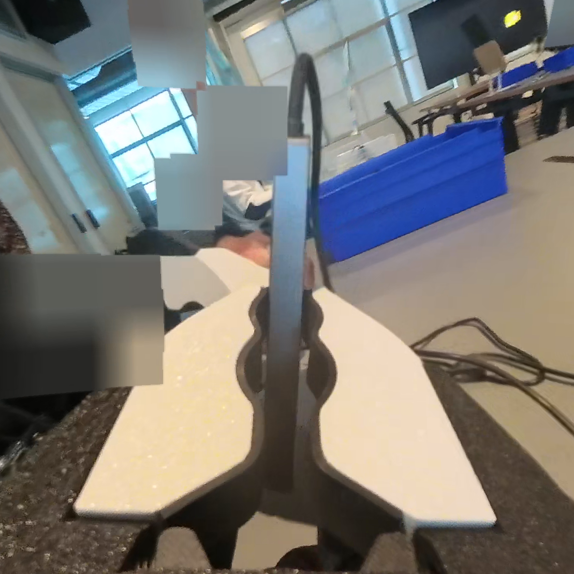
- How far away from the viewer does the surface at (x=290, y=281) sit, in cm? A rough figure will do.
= 12
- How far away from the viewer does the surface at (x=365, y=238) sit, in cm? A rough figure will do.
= 63
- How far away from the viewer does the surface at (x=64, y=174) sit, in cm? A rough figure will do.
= 329
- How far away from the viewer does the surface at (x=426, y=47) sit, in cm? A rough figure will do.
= 487
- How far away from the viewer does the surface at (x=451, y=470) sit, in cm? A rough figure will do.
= 7
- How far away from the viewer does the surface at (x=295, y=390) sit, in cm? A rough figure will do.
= 12
